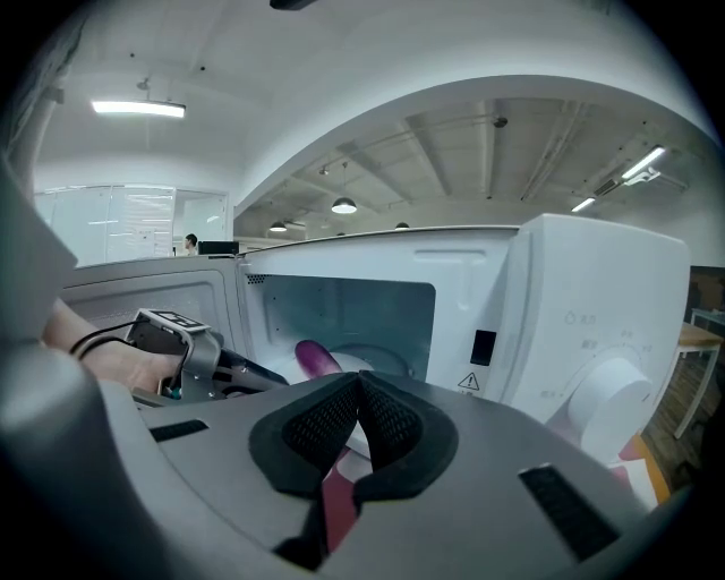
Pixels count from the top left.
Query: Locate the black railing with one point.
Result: There isn't a black railing in this view.
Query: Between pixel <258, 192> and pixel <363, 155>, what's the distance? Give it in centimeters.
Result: Looks like 229.1 cm.
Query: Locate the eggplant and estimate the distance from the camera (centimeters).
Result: <315, 358>, 24.4 cm
